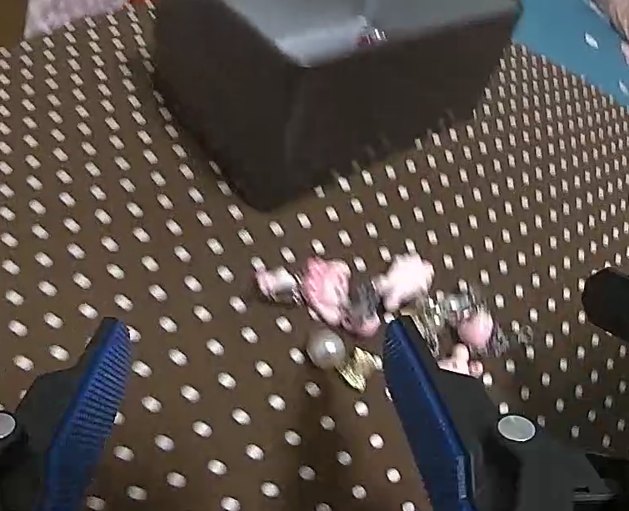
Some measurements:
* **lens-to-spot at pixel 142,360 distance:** 14.8 cm
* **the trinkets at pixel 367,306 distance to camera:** 17.0 cm
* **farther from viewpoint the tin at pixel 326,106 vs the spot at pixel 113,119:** the spot at pixel 113,119
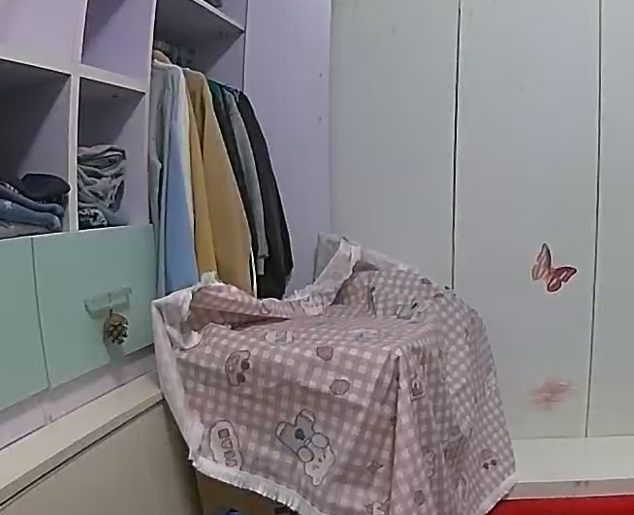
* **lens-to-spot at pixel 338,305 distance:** 156.8 cm
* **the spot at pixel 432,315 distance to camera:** 131.2 cm
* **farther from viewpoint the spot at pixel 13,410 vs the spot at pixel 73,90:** the spot at pixel 73,90
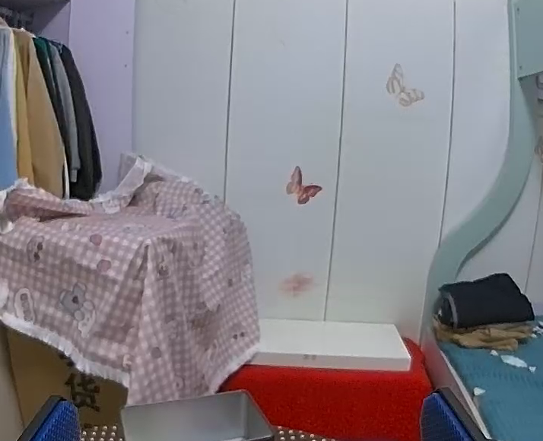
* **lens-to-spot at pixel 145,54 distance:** 164.2 cm
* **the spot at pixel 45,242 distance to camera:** 99.0 cm
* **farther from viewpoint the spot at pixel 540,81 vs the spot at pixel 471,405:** the spot at pixel 540,81
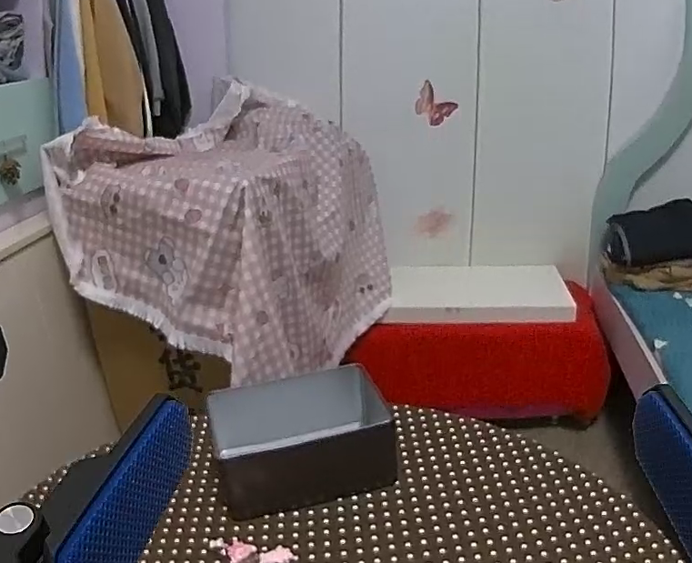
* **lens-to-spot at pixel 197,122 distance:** 161.8 cm
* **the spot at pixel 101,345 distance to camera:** 118.3 cm
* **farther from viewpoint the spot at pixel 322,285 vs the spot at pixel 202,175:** the spot at pixel 322,285
